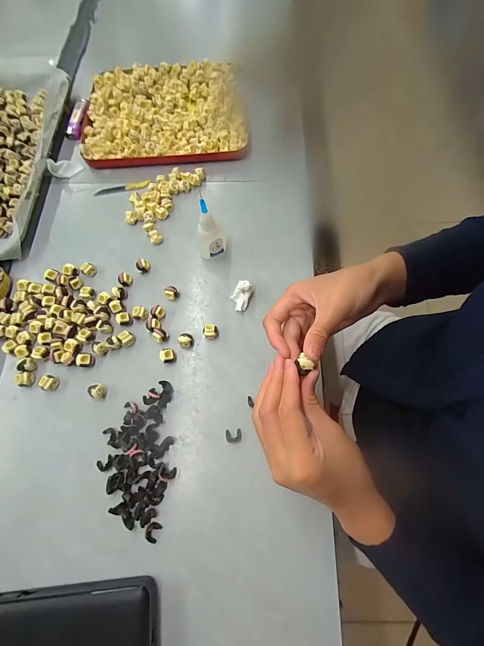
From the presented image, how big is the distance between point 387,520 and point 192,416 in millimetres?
194

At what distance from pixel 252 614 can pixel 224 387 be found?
7.77 inches

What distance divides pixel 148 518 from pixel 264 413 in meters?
0.16

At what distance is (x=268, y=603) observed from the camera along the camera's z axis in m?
0.26

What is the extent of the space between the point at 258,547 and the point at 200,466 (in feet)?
0.29

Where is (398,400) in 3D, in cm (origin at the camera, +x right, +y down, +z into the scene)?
(17.9, 8.9, 33.4)

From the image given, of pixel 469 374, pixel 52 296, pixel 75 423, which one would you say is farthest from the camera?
pixel 52 296

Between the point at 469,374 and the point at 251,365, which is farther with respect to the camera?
the point at 251,365

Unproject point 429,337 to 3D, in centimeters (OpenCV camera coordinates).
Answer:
(21.6, 1.7, 33.6)

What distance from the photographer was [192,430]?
305 millimetres

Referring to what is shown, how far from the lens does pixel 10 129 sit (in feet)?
1.44

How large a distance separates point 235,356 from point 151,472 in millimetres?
144

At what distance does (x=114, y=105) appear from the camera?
0.45 m

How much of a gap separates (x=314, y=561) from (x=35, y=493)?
10.92 inches

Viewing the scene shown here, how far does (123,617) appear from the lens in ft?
0.78

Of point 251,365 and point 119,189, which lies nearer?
point 251,365

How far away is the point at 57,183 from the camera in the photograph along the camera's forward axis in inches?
16.91

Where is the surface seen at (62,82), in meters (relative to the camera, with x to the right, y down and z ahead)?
(-0.291, -0.390, 0.473)

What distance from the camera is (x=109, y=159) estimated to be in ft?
1.38

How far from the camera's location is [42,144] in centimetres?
42.5

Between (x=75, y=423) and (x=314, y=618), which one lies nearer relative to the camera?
(x=314, y=618)

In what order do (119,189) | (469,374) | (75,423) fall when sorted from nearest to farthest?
(469,374) → (75,423) → (119,189)

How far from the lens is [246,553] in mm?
270
